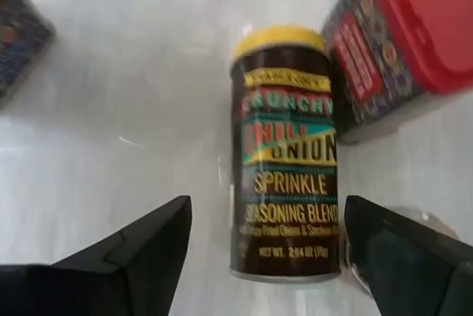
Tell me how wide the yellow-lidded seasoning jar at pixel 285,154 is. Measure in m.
About 0.044 m
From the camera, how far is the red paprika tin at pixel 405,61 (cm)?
About 9.7 cm
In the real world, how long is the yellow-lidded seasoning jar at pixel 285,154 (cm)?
About 10.3 cm
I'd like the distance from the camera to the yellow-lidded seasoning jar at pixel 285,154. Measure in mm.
About 112 mm
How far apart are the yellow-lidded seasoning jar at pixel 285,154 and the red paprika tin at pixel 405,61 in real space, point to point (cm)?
About 5.3 cm
